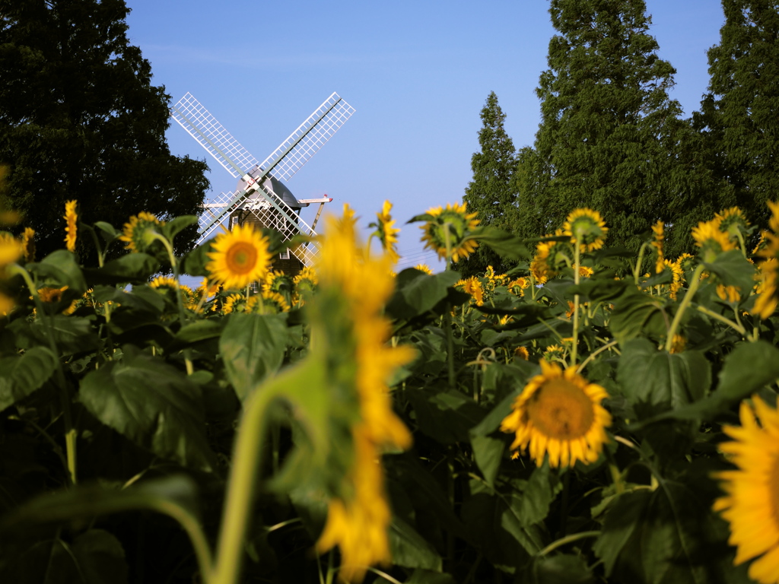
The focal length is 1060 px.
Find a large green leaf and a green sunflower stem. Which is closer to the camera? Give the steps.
Large green leaf: pixel (151, 407), depth: about 193.6 cm
Green sunflower stem: pixel (59, 373), depth: about 216.5 cm
Depths: 193.6 < 216.5
Answer: large green leaf
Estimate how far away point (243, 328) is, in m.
2.093
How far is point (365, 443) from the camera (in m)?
1.235
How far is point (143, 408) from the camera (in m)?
1.933
